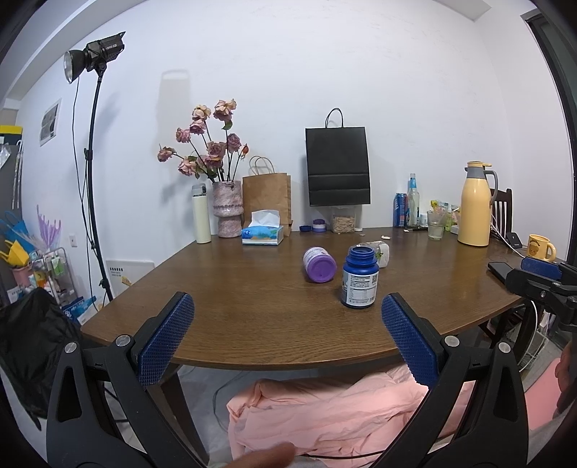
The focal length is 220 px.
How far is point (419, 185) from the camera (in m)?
0.988
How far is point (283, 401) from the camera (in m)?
0.315
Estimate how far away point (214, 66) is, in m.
0.869
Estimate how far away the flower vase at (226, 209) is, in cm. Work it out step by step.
Physical span ≈ 12.7 cm
Edges: (213, 210), (243, 208)
Apparent span = √((243 − 213)² + (210 − 208)²) = 30 px
Distance from the camera = focal length × physical span ÷ apparent span = 220 × 12.7 ÷ 30 = 93.1 cm
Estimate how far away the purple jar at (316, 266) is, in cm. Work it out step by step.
Physical span ≈ 6.2 cm
Edges: (307, 274), (330, 255)
Apparent span = √((330 − 307)² + (274 − 255)²) = 30 px
Distance from the camera = focal length × physical span ÷ apparent span = 220 × 6.2 ÷ 30 = 45.5 cm
